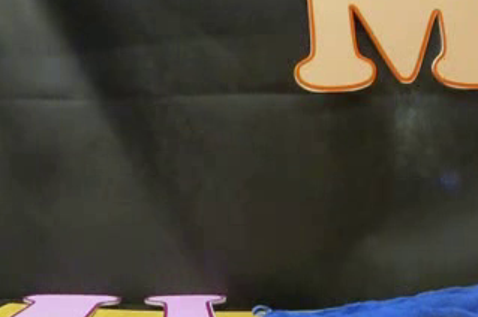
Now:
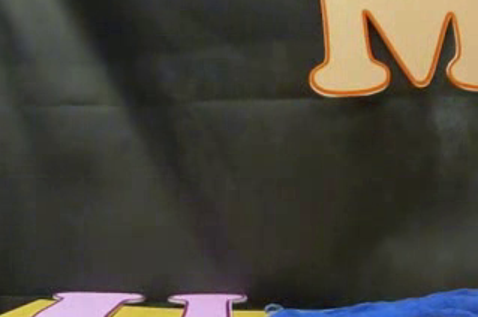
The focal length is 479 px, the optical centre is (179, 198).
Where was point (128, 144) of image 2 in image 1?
[102, 139]
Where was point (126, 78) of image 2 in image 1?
[101, 70]
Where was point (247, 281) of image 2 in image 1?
[226, 281]
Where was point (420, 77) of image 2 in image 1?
[405, 73]
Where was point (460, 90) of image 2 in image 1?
[445, 87]
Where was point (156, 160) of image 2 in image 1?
[131, 156]
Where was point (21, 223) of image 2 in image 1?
out of view
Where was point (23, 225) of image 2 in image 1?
out of view
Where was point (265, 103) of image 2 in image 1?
[247, 98]
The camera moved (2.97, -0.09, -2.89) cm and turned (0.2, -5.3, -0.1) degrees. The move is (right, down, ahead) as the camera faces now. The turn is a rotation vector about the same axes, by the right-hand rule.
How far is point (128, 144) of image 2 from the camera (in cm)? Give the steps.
In image 1: (102, 139)
Lens distortion: too large to triangulate
Depth ≈ 72.3 cm
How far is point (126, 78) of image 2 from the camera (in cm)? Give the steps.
In image 1: (101, 70)
Lens distortion: too large to triangulate
Depth ≈ 71.3 cm
